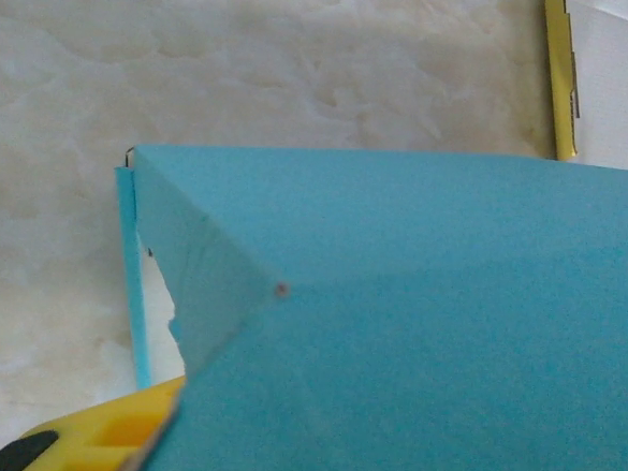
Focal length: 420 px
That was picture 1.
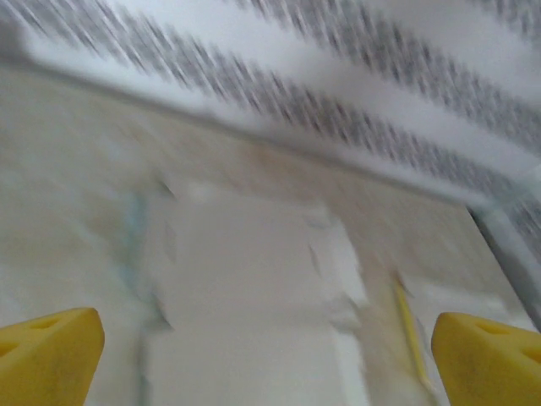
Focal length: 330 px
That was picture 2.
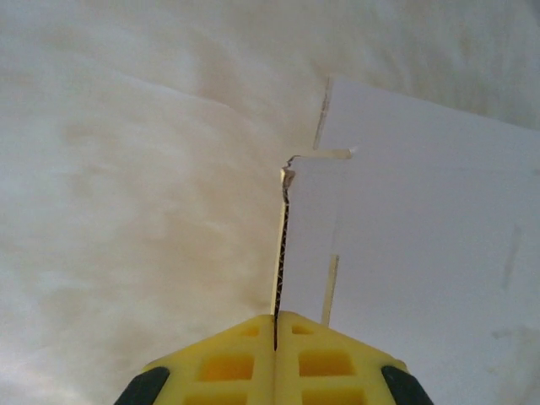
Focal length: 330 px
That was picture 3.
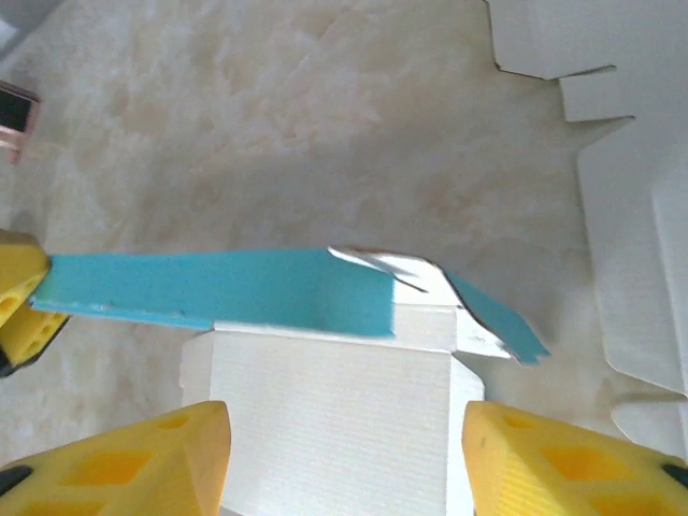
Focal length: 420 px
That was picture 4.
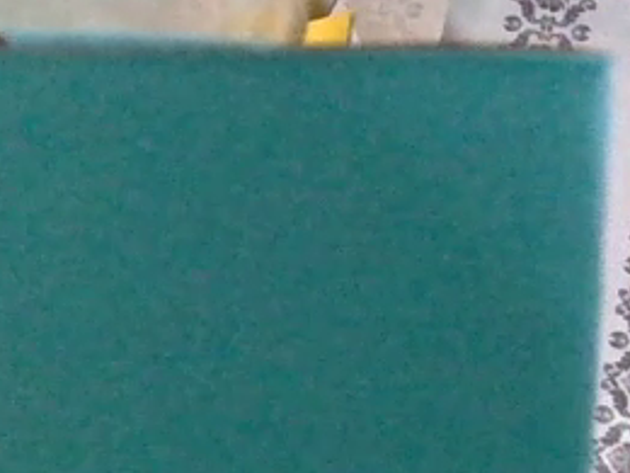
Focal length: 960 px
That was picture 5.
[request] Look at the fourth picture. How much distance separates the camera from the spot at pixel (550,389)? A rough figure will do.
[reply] 0.21 metres
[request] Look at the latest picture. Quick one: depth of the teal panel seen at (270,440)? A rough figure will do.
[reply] 0.05 metres
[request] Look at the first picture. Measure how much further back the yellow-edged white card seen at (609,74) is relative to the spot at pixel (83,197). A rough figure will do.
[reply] 0.18 metres
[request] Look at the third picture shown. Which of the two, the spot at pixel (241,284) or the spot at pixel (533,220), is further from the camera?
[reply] the spot at pixel (533,220)
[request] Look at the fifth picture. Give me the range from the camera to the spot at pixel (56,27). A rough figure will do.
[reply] 0.22 metres
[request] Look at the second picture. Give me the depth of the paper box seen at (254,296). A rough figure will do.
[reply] 0.38 metres
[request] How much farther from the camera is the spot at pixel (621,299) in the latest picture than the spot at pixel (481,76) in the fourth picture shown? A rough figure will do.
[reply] 0.51 metres
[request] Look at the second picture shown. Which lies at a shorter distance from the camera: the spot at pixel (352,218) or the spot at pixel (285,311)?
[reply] the spot at pixel (285,311)
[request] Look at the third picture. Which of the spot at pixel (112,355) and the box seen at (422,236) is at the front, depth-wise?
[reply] the spot at pixel (112,355)
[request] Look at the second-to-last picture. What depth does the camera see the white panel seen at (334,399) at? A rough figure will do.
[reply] 0.27 metres
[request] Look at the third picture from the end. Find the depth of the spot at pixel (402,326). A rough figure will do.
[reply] 0.26 metres
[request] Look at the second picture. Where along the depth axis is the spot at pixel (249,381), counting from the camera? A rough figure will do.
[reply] 0.32 metres
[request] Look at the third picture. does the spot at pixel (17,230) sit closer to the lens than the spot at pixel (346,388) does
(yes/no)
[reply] no
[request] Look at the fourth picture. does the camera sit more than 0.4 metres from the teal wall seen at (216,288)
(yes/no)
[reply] no
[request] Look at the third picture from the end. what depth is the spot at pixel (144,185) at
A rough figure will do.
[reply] 0.20 metres
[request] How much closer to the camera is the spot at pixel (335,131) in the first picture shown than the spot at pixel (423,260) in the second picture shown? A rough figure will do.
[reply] 0.36 metres
